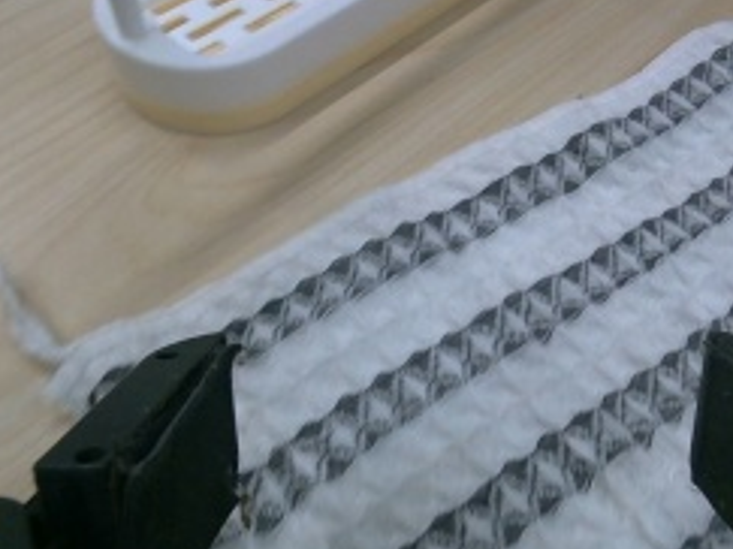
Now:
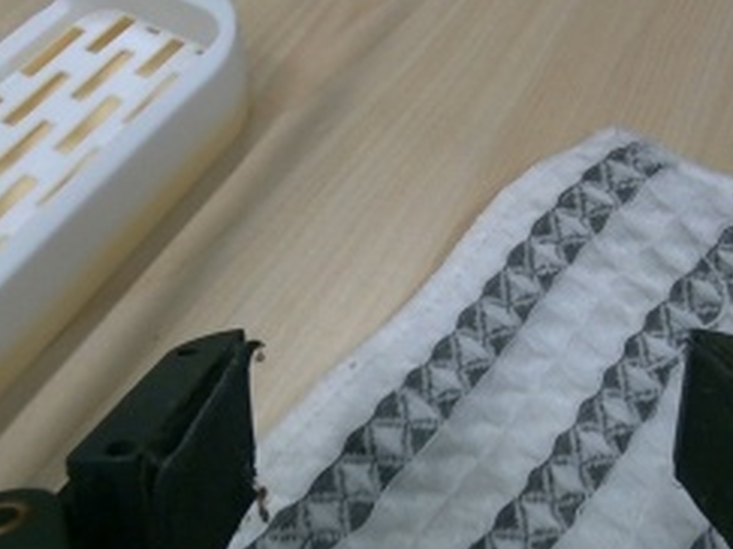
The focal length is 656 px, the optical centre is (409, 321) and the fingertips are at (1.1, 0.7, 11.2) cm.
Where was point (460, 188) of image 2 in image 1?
[655, 38]
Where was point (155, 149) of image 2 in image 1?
out of view
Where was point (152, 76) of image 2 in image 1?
out of view
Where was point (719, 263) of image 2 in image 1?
out of view
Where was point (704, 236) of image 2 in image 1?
out of view
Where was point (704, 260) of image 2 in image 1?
out of view
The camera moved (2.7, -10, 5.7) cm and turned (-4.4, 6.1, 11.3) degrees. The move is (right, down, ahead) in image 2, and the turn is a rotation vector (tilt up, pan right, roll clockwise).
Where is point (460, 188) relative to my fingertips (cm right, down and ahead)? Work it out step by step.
Same point in image 1: (655, 38)
Lens distortion: small
Corrected for the turn = (655, 38) rotated by (4.4, -6.1, -11.3) degrees = (522, -51)
Parallax in y = -51 - 188 = -239 px
Pixels from centre = -51 - 321 = -372 px
Depth = (focal length × move down - pixels from centre × move ahead) / parallax = (656 × (-10) - (-372) × 5.7) / (-239) = (-6560 - (-2120.4)) / (-239) = -4439.6 / (-239) = 18.6 cm
Right of the camera = (x - centre x) × depth / focal length = (460 - 409) × 18.6 / 656 = 1.4 cm
Down from the camera = (y - centre y) × depth / focal length = (188 - 321) × 18.6 / 656 = -3.8 cm
Offset = (right, down, depth) - fingertips = (1.4, -3.8, 18.6) - (1.1, 0.7, 11.2) = (0.3, -4.5, 7.4) cm
If I closed now, would that point be between the fingertips? no
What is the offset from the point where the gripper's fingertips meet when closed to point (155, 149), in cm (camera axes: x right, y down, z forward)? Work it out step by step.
Same point in image 1: out of view, so can't triangulate
Estimated depth ≈ 15.3 cm
Right of the camera = (x - centre x) × depth / focal length = (155 - 409) × 15.3 / 656 = -5.9 cm
Down from the camera = (y - centre y) × depth / focal length = (149 - 321) × 15.3 / 656 = -4.0 cm
Offset = (right, down, depth) - fingertips = (-5.9, -4.0, 15.3) - (1.1, 0.7, 11.2) = (-7.0, -4.7, 4.1) cm
If I closed now, would that point be between the fingertips? no
